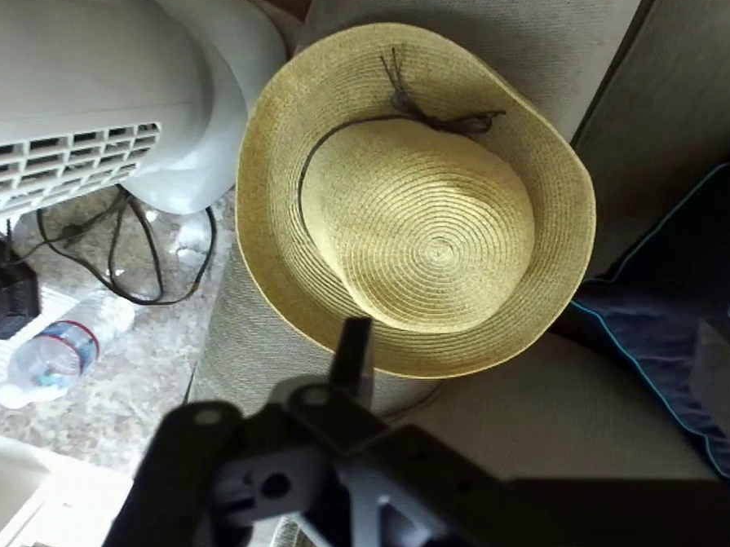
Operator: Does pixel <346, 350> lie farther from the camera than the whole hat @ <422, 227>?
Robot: no
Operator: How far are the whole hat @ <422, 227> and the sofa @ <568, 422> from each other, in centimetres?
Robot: roughly 31 cm
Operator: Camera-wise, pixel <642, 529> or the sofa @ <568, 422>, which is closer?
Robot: pixel <642, 529>
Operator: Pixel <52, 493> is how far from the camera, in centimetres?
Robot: roughly 87 cm
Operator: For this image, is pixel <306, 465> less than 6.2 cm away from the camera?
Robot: no
